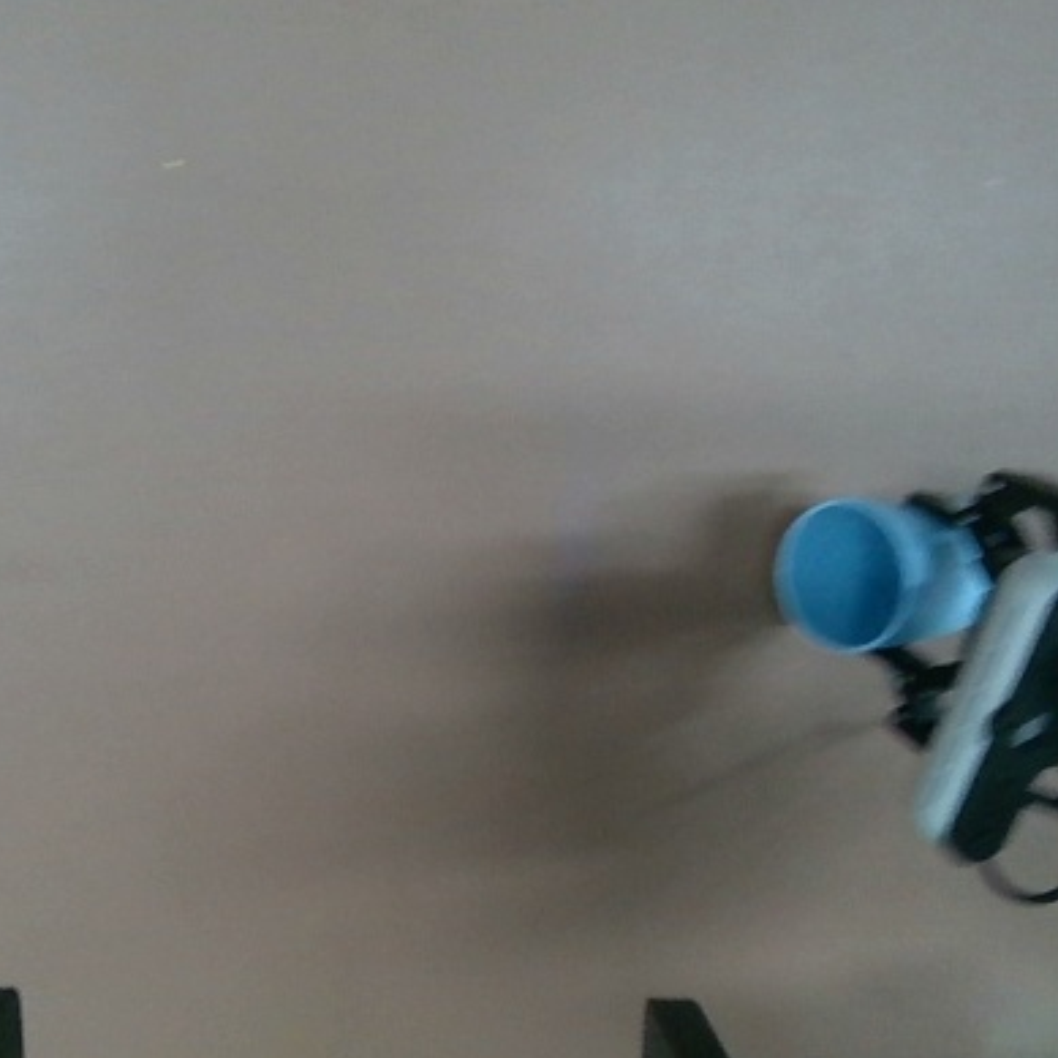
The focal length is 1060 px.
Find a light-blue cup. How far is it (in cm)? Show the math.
Location: (871, 572)
Opposite edges: (882, 501), (882, 645)
Size in the image = 645 − 501 = 144 px
True size ≈ 6.9 cm
Depth = focal length × true size ÷ size in the image = 1060 × 6.9 ÷ 144 = 50.8 cm
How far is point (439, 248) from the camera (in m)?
0.522
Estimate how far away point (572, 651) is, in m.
0.602
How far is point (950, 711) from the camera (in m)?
0.407
